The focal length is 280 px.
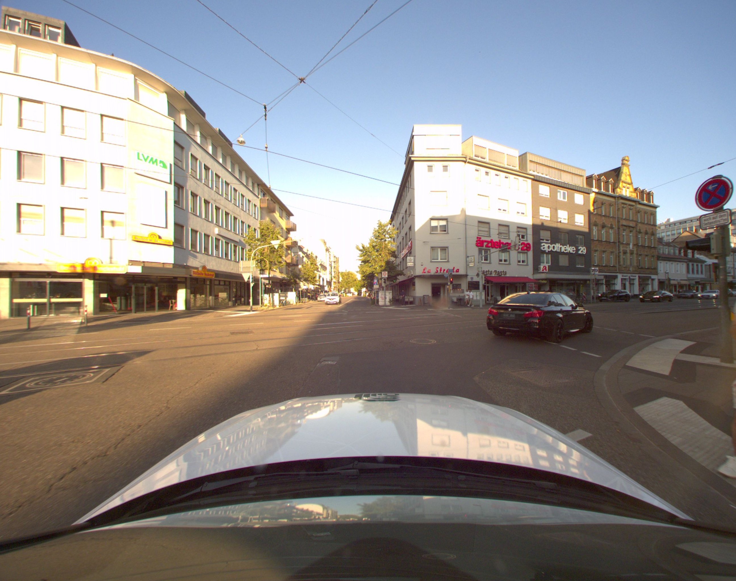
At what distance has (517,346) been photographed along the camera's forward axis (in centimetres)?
721

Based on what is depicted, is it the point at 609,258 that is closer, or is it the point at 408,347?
the point at 408,347

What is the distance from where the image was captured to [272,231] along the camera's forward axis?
2854 cm

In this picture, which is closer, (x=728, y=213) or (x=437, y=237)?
(x=728, y=213)

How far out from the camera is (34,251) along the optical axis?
1624 centimetres

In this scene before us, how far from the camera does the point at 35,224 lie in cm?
1653

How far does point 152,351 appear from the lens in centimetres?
709

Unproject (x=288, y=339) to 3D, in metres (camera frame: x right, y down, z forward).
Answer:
(-2.69, 1.58, 8.70)

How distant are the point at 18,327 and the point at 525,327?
2244 centimetres

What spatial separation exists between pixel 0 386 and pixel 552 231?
147 feet

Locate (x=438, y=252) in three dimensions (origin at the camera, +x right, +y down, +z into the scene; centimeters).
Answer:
(723, -399, 3045)

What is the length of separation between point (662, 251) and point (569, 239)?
31.0m

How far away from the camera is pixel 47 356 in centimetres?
668

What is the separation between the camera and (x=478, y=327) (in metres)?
11.0

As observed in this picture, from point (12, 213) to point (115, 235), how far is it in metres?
4.57

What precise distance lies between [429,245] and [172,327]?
24.1 m

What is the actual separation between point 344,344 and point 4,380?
625cm

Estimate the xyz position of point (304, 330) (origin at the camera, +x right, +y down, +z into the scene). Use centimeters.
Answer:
(-269, 161, 1085)

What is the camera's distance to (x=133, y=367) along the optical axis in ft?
18.0

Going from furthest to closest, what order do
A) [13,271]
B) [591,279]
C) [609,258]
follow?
[609,258] > [591,279] > [13,271]

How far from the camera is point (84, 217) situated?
56.8ft

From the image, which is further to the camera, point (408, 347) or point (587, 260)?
point (587, 260)

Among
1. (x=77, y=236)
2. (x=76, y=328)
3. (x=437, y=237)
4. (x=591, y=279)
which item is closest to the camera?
(x=76, y=328)
